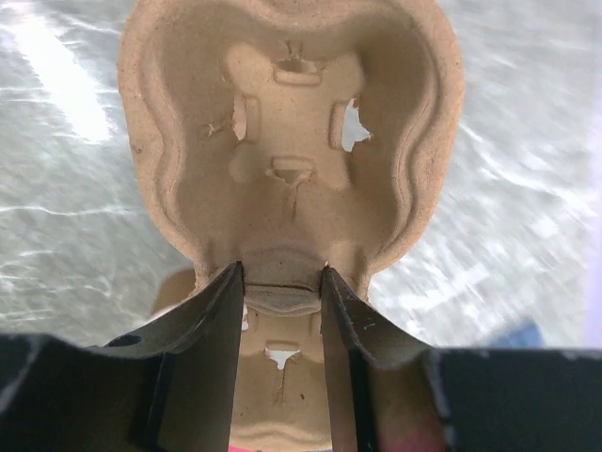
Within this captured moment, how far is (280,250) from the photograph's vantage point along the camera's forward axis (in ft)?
0.47

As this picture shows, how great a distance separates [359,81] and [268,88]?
36mm

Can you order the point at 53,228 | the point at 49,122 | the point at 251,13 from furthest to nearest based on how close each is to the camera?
the point at 53,228 → the point at 49,122 → the point at 251,13

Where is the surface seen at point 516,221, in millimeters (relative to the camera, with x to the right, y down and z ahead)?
(280, -9, 472)

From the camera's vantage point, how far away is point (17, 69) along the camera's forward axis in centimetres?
27.5

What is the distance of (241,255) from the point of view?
14.8cm

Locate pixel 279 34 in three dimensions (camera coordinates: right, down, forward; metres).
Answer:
(-0.006, -0.061, 0.114)

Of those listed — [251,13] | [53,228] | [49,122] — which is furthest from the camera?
[53,228]

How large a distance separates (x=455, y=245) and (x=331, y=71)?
381mm

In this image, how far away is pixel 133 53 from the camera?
0.360 feet

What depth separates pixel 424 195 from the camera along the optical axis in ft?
0.41

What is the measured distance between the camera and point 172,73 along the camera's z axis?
119 mm

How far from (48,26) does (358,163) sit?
27.1 centimetres

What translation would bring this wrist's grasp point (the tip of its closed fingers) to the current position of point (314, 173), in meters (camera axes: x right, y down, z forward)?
(0.012, -0.041, 0.011)

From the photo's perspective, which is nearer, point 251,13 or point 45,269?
point 251,13

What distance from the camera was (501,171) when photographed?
0.43 meters

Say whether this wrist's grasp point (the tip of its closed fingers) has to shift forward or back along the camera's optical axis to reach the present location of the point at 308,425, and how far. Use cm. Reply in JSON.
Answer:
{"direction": "forward", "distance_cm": 3.8}

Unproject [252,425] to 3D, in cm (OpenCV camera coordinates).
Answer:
(-2.4, 10.1, 18.8)

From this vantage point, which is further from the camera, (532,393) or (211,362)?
(211,362)

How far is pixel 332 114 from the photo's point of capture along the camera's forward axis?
0.15 m

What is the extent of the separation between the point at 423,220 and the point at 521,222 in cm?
42.2

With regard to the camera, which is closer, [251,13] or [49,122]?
[251,13]

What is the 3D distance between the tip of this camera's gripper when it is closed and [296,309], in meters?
0.02

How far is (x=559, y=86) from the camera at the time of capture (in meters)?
0.40

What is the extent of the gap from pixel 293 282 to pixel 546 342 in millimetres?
641

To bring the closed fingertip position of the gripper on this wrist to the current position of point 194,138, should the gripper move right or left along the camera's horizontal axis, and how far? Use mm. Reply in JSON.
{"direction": "left", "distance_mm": 32}

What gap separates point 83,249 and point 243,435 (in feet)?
0.82
